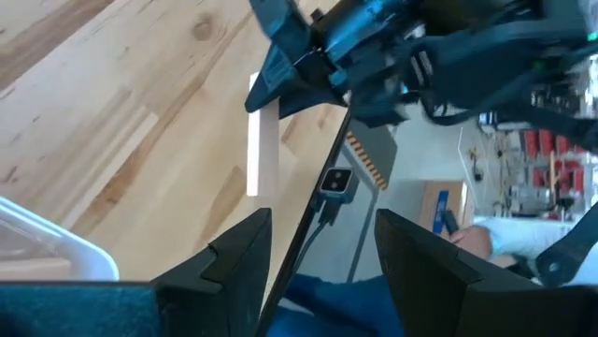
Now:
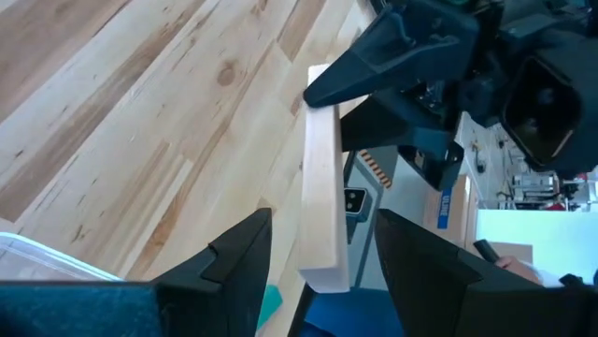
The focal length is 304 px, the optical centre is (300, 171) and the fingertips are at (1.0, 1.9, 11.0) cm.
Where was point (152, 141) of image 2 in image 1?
[110, 86]
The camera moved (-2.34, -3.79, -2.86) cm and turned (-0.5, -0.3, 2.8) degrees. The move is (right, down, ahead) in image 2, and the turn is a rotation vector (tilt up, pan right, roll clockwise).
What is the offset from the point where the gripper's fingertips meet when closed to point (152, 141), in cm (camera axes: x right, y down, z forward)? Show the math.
Match in image 1: (110, 86)
Lens distortion: small
Corrected for the turn = (110, 86) rotated by (0.5, 0.3, -2.8) degrees = (108, 93)
Shift in y = 93 − 141 = -48 px
Pixels from centre = 93 − 171 = -78 px
Depth = (focal length × move down − pixels from centre × move ahead) ÷ shift = (304 × (-3.79) − (-78) × (-2.86)) ÷ (-48) = (-1152.16 − 223.08) ÷ (-48) = -1375.24 ÷ (-48) = 28.7 cm
Right of the camera = (x − centre x) × depth ÷ focal length = (152 − 300) × 28.7 ÷ 304 = -14.0 cm
Down from the camera = (y − centre y) × depth ÷ focal length = (141 − 171) × 28.7 ÷ 304 = -2.8 cm
From the fingertips = (right, down, depth) − fingertips = (-14.0, -2.8, 28.7) − (1.0, 1.9, 11.0) = (-15.0, -4.7, 17.7) cm
Between the fingers? no
